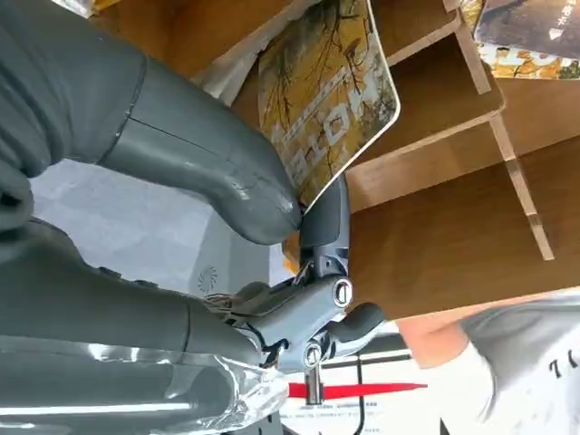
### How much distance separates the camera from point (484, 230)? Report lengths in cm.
16.7 cm

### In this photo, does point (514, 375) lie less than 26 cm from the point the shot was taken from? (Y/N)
N

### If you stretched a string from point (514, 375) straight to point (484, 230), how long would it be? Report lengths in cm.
60.4 cm

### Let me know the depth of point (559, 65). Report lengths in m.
0.137 m

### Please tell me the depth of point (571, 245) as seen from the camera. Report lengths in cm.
14.5 cm

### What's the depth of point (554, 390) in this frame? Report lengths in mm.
615 mm

